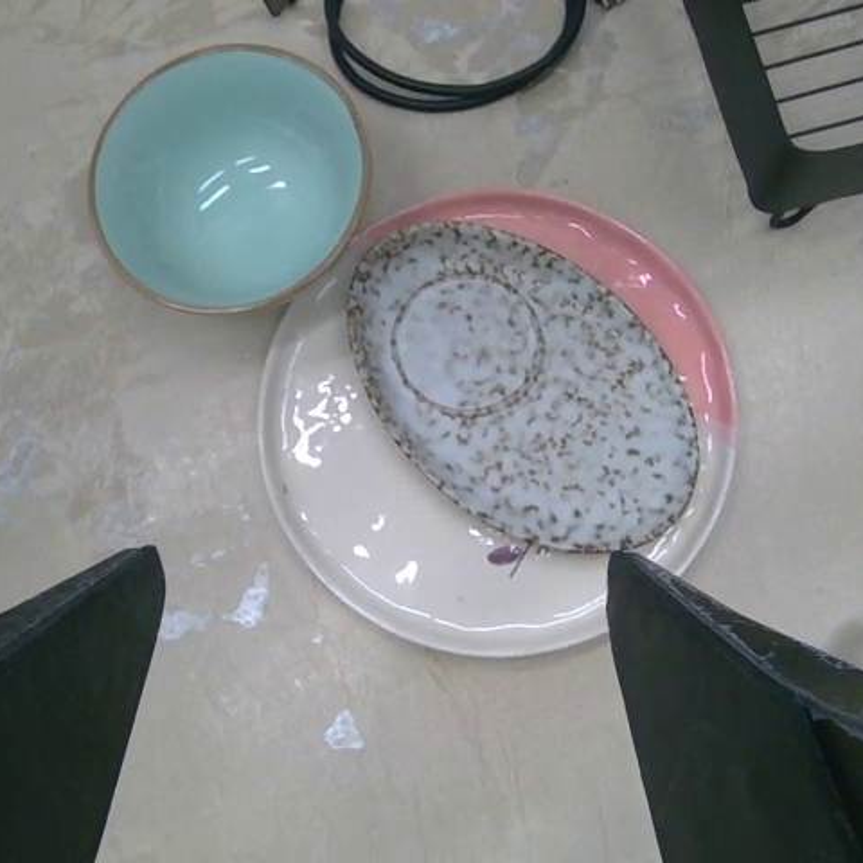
Which side should I shove the teal bowl at pixel (227, 184) from, right or left, so it slides out of the frame across the more distant side edge?
Answer:
Left
Someone sees this photo reflected in a mirror. Which half, right or left, should they look at to find the teal bowl at pixel (227, 184)?
Answer:
Right
